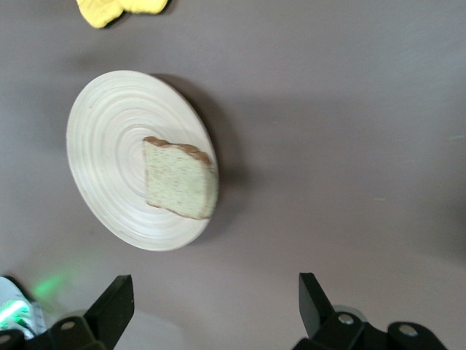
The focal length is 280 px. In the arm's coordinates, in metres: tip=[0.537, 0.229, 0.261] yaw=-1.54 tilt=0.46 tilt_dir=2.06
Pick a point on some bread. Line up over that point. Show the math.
Bread: at (182, 181)
Spot straight below the gripper: (301, 165)
Offset right in the picture ≈ -0.168 m
Offset up in the picture ≈ -0.032 m
Picture right, in the arm's axes = (cos(yaw), sin(yaw)) = (cos(-1.54), sin(-1.54)) = (0.031, -1.000)
Picture up, in the arm's axes = (-sin(yaw), cos(yaw)) = (1.000, 0.031)
Move = offset right × picture right + offset up × picture up = -0.168 × (0.031, -1.000) + (-0.032) × (1.000, 0.031) = (-0.037, 0.167) m
Target = tip + move = (0.537, 0.229) + (-0.037, 0.167) = (0.500, 0.396) m
Distance to move = √((-0.037)² + 0.167²) = 0.171 m
Already lined up (within 0.02 m)? 0.171 ≥ 0.02, so no
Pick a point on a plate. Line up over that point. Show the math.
Plate: at (124, 107)
Spot straight below the gripper: (301, 165)
Offset right in the picture ≈ -0.287 m
Offset up in the picture ≈ 0.074 m
Picture right, in the arm's axes = (cos(yaw), sin(yaw)) = (cos(-1.54), sin(-1.54)) = (0.031, -1.000)
Picture up, in the arm's axes = (-sin(yaw), cos(yaw)) = (1.000, 0.031)
Move = offset right × picture right + offset up × picture up = -0.287 × (0.031, -1.000) + 0.074 × (1.000, 0.031) = (0.065, 0.289) m
Target = tip + move = (0.537, 0.229) + (0.065, 0.289) = (0.602, 0.518) m
Distance to move = √(0.065² + 0.289²) = 0.296 m
Already lined up (within 0.02 m)? 0.296 ≥ 0.02, so no
